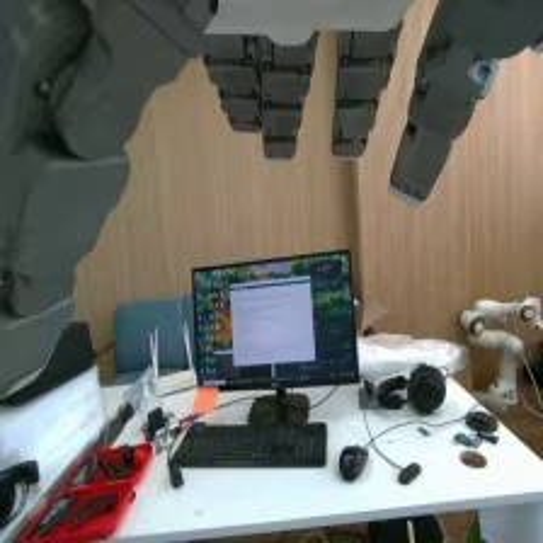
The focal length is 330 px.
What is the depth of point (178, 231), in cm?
274.4
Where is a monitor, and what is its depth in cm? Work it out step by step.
Position in the image: (282, 326)
Edges: (197, 340), (354, 329)
Size in pixels = sqrt((354 - 197)**2 + (340 - 329)**2) = 157 px
Actual size ~ 52.7 cm
Depth = focal length * actual size / size in pixels = 330 * 52.7 / 157 = 110.8 cm
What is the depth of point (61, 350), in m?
1.147
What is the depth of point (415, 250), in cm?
253.6
